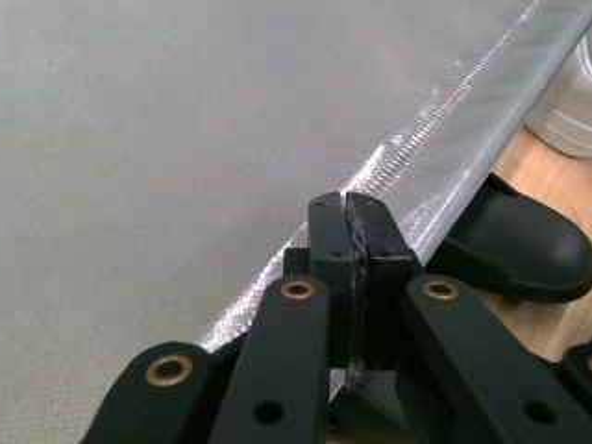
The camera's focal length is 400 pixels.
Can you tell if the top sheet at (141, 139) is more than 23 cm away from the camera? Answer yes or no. No.
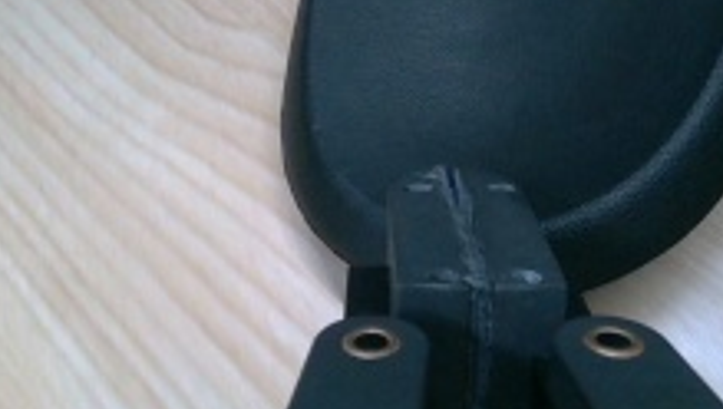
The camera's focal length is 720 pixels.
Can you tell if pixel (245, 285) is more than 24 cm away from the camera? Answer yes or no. No.
